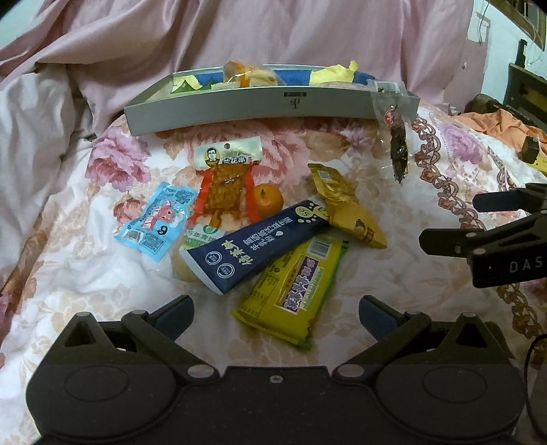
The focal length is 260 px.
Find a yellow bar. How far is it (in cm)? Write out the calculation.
Pixel: (294, 291)
Edge pixels: (266, 269), (325, 295)
Apparent size = sqrt((325 - 266)^2 + (295 - 269)^2) = 64 px
True size ≈ 4.8 cm
Distance from the camera = focal length * true size / apparent size = 260 * 4.8 / 64 = 19.5 cm
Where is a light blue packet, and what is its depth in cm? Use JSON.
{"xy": [157, 220], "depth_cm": 22.9}
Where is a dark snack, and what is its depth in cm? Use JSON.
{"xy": [397, 137], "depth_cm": 24.9}
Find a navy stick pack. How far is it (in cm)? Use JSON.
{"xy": [253, 250], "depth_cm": 18.3}
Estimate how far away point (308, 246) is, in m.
0.212
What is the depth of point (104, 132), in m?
0.269
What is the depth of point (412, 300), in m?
0.186
